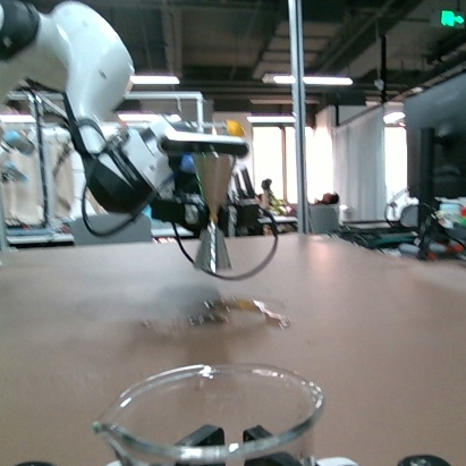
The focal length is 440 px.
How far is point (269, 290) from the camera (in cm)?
68.3
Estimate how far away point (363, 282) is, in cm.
71.6
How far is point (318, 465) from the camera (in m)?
0.12
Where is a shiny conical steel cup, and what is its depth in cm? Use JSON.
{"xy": [213, 167], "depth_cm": 47.1}
